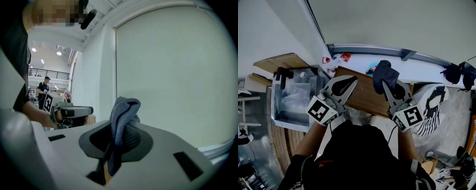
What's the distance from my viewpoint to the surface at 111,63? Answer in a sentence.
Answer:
I'd estimate 69.9 cm.
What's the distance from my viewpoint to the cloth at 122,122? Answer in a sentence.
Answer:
I'd estimate 8.3 cm.
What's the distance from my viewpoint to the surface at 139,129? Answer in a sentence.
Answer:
I'd estimate 6.6 cm.
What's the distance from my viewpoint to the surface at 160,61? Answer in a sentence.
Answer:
I'd estimate 37.9 cm.
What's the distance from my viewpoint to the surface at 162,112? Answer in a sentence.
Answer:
I'd estimate 35.5 cm.
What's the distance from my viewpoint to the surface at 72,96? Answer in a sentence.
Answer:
I'd estimate 164.9 cm.
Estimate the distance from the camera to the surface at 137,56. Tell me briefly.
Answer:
Approximately 52.2 cm.
